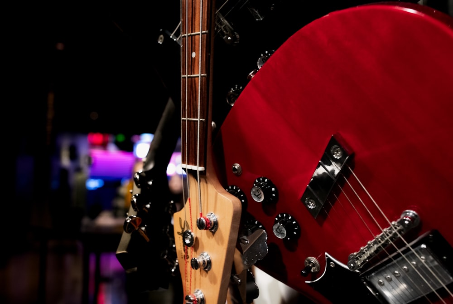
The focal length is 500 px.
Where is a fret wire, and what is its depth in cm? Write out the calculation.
Location: (195, 33)
Edges: (181, 36), (209, 31)
Span in the image = √((209 − 181)² + (36 − 31)²) = 28 px
True span ≈ 4.4 cm
Depth = focal length × true span / span in the image = 500 × 4.4 / 28 = 78.6 cm
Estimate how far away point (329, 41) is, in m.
0.69
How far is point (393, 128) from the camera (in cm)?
65.2
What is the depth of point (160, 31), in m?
0.94
